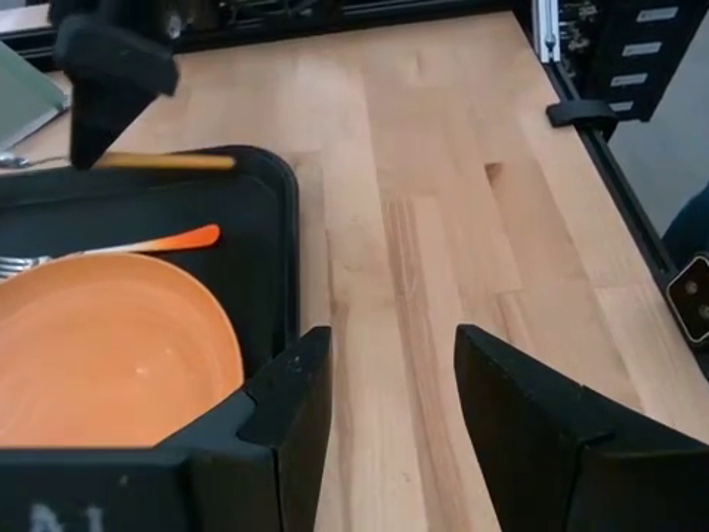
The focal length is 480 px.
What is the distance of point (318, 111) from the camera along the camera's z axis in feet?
1.55

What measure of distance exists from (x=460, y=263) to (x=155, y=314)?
0.728 ft

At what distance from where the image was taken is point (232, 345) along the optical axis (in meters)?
0.29

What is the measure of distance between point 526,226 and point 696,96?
166.0 cm

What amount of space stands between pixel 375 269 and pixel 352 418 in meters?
0.11

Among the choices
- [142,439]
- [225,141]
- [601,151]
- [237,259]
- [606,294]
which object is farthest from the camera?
[225,141]

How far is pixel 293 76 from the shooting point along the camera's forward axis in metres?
0.51

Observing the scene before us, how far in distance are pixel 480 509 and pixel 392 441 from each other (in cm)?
6.0

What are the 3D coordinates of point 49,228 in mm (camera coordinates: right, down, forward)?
(-267, -33, 415)

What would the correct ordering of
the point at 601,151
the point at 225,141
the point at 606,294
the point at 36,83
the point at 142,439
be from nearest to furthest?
the point at 142,439
the point at 606,294
the point at 601,151
the point at 225,141
the point at 36,83

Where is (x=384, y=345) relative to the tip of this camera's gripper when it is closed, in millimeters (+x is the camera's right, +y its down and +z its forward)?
(11, 33, 211)

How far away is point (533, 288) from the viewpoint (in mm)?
335

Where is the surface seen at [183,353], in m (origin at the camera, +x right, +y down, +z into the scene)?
(-0.115, 0.059, 0.322)

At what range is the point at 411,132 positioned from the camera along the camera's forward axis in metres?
0.44

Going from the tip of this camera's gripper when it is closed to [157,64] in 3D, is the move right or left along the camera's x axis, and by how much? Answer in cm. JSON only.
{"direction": "left", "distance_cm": 10.9}

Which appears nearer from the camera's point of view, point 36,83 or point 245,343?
point 245,343

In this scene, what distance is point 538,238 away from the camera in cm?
35.9

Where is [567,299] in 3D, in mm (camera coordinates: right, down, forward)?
(146, 23, 328)

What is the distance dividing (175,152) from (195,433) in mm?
414

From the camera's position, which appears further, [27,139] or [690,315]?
[27,139]

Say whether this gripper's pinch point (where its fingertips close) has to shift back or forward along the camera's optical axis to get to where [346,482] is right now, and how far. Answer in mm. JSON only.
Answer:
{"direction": "forward", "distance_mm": 163}

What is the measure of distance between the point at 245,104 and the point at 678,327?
0.42 meters

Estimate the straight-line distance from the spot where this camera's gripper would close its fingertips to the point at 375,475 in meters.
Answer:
0.19

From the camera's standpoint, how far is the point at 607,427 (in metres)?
0.06

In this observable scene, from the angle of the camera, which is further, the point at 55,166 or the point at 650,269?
the point at 55,166

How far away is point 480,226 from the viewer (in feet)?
1.22

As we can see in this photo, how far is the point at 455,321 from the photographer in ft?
1.07
